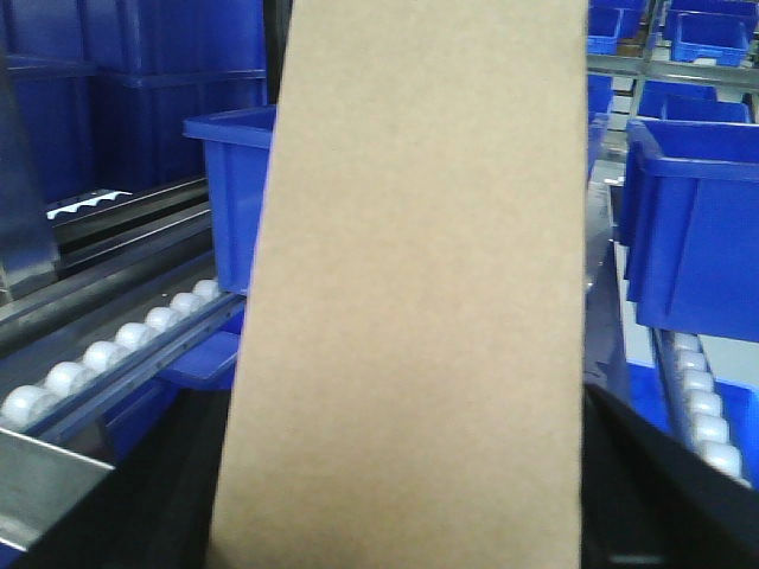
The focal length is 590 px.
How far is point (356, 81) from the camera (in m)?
0.09
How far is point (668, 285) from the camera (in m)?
0.58
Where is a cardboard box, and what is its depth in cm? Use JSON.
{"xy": [409, 286], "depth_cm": 8.8}
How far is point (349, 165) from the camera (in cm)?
9.1
